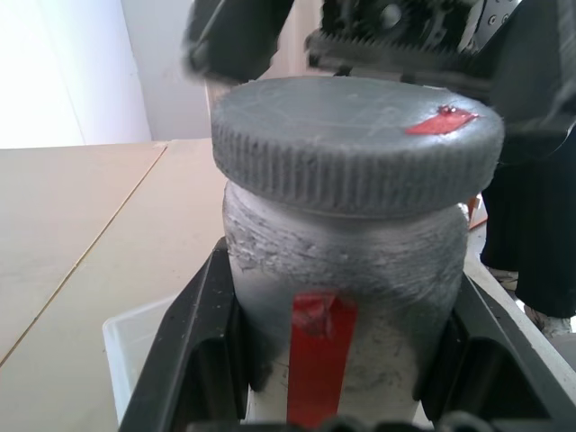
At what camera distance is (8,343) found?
262 mm

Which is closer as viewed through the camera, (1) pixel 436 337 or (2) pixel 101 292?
(1) pixel 436 337

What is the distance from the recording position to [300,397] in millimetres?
64

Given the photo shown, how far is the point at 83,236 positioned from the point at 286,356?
0.401 m

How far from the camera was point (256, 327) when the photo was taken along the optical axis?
0.063m

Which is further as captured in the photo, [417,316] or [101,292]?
[101,292]

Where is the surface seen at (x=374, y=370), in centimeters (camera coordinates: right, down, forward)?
(1.5, 2.6, 6.1)

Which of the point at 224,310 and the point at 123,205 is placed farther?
the point at 123,205

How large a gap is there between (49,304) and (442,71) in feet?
1.099

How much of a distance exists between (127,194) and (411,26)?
45.7cm

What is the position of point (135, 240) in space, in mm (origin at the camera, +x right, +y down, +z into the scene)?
(-165, 25, 382)

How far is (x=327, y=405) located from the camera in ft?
0.212

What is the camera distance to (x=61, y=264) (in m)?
0.348

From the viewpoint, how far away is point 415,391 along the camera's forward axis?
68 millimetres

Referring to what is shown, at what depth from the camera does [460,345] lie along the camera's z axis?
61 millimetres

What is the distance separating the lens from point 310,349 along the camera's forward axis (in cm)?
5.8

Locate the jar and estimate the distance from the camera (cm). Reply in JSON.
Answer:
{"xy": [342, 262], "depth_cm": 5.3}

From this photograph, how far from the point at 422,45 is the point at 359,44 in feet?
0.064
